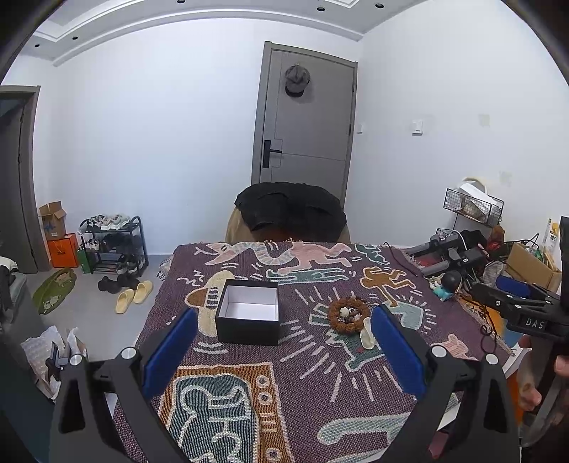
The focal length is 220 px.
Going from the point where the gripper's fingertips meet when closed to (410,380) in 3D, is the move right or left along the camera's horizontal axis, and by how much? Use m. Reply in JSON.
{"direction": "right", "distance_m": 0.052}

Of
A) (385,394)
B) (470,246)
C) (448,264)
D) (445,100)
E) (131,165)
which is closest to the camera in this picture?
(385,394)

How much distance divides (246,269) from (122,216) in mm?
1697

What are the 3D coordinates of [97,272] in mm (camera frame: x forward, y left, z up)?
(1532, 1814, -275)

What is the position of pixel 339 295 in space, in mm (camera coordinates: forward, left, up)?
(505, -132, -124)

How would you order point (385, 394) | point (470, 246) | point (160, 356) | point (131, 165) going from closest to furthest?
point (160, 356) → point (385, 394) → point (470, 246) → point (131, 165)

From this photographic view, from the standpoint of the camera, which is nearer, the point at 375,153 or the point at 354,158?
the point at 375,153

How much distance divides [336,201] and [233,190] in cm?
110.9

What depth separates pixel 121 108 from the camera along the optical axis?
1.217 m

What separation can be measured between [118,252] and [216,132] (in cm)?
134.0

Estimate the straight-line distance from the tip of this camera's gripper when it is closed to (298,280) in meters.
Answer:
0.428

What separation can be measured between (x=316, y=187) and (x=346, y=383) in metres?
0.865

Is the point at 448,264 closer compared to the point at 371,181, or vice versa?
the point at 448,264

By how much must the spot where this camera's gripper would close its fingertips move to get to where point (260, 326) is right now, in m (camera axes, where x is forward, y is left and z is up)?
(0.197, 0.038, -0.096)

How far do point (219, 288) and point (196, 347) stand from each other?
0.180 metres

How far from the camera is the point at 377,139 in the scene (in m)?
1.456

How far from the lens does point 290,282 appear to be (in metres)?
0.543

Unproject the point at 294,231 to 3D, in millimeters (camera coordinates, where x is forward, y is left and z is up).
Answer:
(907, -41, 52)

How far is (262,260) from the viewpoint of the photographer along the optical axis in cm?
63.7

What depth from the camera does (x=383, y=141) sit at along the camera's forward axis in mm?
1385

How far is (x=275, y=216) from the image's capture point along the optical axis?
0.848 meters

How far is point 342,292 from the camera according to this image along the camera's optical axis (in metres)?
0.516

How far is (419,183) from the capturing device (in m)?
1.097

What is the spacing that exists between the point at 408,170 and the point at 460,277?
0.981 meters

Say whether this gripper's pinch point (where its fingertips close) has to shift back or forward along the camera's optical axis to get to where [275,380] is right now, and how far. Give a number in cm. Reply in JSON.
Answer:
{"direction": "forward", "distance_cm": 15.4}

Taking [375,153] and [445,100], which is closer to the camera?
[445,100]

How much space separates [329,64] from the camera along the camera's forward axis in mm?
1458
